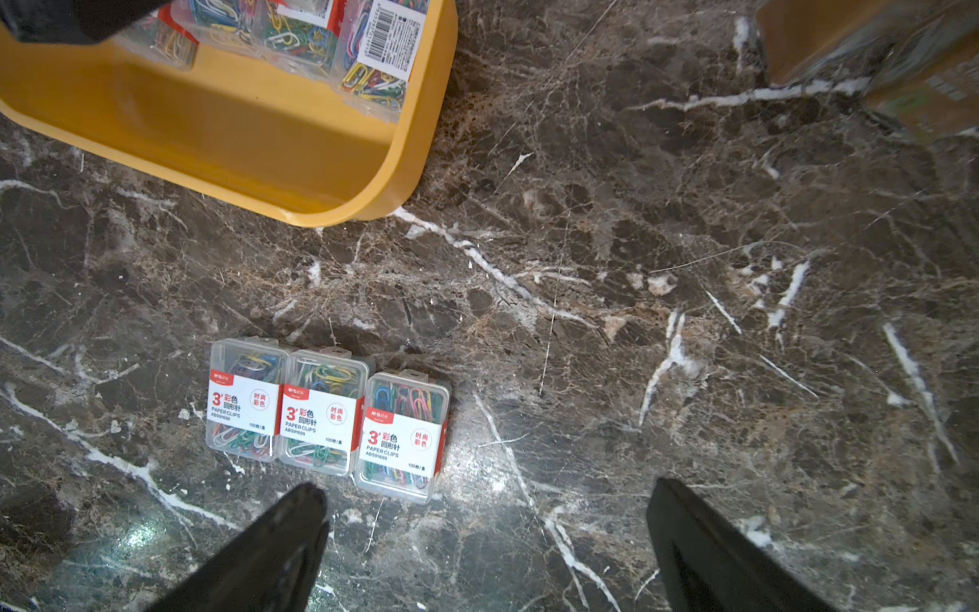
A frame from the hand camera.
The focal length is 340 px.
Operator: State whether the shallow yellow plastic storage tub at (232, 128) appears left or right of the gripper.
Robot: Hmm, left.
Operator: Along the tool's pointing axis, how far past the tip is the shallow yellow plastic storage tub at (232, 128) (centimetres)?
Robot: Roughly 18.7 centimetres.
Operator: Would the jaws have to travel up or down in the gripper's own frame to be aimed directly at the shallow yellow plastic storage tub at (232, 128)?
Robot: Move up.
